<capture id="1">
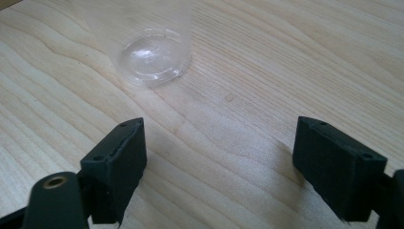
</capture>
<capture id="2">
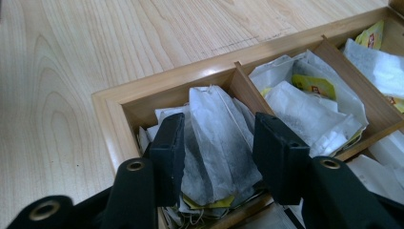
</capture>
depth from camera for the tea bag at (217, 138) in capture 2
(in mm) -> It's roughly 103 mm from the lens.
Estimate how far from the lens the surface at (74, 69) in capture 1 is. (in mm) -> Maybe 132 mm.
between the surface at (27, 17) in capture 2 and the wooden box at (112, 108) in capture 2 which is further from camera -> The farther one is the surface at (27, 17) in capture 2.
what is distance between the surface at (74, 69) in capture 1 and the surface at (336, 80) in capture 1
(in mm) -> That's roughly 166 mm.
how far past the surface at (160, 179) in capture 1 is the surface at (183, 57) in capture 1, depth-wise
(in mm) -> Depth difference is 34 mm.
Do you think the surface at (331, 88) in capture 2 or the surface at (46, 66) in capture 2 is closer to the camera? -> The surface at (331, 88) in capture 2 is nearer.
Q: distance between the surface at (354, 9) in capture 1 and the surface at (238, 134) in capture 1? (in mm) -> Looks like 149 mm.
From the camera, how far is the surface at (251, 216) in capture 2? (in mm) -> Somewhere near 93 mm.
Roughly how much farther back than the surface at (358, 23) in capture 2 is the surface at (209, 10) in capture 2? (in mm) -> Approximately 104 mm.
